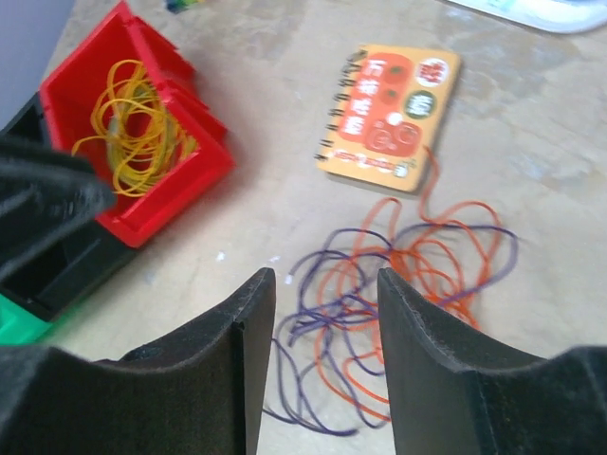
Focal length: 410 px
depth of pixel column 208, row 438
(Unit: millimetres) 70 mm.
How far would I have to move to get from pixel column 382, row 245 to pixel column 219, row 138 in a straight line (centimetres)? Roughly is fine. 19 cm.
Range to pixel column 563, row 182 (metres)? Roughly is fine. 0.24 m.
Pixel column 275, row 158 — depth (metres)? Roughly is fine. 0.35 m.
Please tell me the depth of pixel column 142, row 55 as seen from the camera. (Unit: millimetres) 341 mm.
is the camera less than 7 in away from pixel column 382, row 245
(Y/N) N.
